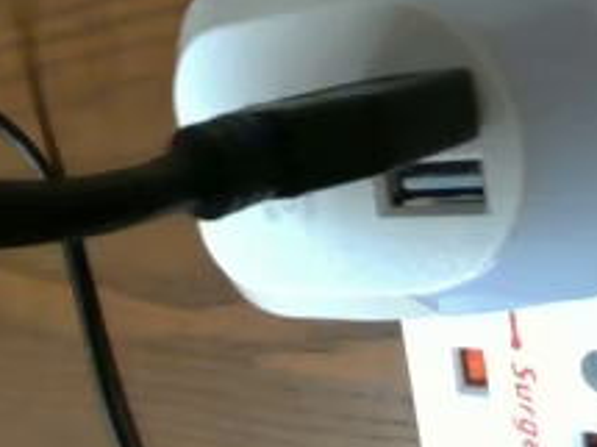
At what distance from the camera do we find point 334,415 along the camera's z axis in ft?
0.68

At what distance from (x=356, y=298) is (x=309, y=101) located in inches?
1.65

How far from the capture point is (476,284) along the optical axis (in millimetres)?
108

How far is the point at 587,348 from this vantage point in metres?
0.14

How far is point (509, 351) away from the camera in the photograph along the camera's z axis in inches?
5.70

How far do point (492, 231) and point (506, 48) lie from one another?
21mm

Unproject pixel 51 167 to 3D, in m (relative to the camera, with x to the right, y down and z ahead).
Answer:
(-0.067, -0.015, 0.245)

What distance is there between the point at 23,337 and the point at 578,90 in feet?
0.72

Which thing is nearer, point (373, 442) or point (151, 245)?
point (373, 442)

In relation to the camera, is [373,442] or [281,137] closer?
[281,137]

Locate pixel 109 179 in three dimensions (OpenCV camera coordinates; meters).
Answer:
(-0.014, -0.003, 0.069)

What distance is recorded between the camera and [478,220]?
104 millimetres

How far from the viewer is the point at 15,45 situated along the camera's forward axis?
0.794 feet

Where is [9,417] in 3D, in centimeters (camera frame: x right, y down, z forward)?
(-9.5, 6.4, 29.6)

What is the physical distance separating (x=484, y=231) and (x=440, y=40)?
0.073 feet

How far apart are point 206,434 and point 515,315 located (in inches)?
4.65

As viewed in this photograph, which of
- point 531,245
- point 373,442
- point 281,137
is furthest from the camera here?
point 373,442

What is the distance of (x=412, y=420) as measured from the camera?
7.65 inches

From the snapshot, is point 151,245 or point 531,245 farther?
point 151,245

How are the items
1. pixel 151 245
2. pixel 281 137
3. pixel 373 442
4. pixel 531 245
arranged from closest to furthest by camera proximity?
pixel 281 137 → pixel 531 245 → pixel 373 442 → pixel 151 245

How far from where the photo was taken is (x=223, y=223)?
12.8 centimetres

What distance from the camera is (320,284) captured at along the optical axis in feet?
0.40

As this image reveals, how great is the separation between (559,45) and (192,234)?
0.14 meters
